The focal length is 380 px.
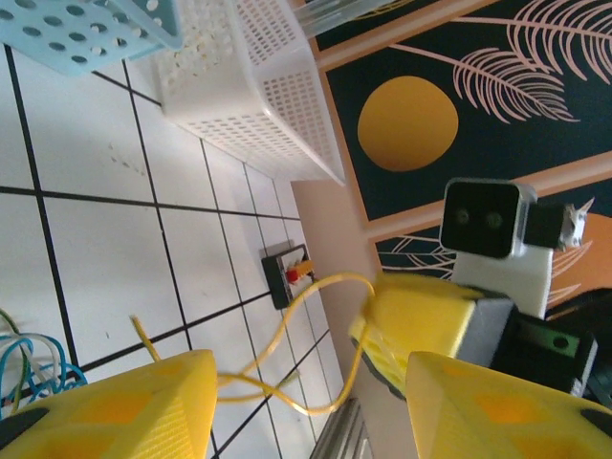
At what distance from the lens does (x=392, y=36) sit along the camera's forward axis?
70.8cm

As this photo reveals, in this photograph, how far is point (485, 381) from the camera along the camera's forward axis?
0.242 feet

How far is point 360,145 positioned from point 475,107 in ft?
0.700

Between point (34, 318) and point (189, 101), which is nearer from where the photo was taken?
point (34, 318)

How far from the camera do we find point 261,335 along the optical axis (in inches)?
16.32

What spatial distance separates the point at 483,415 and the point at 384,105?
0.714m

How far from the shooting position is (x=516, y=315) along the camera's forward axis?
0.602 feet

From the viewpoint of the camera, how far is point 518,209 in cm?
19.2

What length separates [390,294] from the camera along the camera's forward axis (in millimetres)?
145

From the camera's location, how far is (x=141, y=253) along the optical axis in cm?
27.2

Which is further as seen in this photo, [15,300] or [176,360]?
[15,300]

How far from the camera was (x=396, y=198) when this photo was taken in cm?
70.6

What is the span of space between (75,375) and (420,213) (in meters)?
0.608

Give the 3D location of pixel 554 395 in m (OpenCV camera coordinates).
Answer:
(0.046, 0.030, 0.068)

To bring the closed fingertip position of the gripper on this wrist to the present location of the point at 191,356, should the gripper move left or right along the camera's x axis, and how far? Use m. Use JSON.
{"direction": "left", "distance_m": 0.027}

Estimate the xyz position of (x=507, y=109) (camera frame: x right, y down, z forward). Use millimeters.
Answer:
(353, -212, 652)

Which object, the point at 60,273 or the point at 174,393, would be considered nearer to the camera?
the point at 174,393

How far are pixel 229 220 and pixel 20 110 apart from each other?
230 millimetres

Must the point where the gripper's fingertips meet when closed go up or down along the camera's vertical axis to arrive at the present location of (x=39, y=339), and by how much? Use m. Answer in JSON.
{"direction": "down", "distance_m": 0.020}

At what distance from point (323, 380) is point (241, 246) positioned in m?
0.265

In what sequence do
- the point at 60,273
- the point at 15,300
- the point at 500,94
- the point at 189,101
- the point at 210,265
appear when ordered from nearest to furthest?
1. the point at 15,300
2. the point at 60,273
3. the point at 189,101
4. the point at 210,265
5. the point at 500,94

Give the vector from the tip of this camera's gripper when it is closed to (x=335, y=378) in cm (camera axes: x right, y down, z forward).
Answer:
(4.9, 20.5, 52.3)

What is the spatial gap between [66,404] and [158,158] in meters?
0.285

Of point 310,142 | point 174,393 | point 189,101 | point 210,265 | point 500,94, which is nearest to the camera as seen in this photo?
point 174,393

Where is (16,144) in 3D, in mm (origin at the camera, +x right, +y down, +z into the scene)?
(-156, -47, 204)

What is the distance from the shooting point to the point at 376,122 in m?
0.717

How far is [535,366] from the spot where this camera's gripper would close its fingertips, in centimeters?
13.6
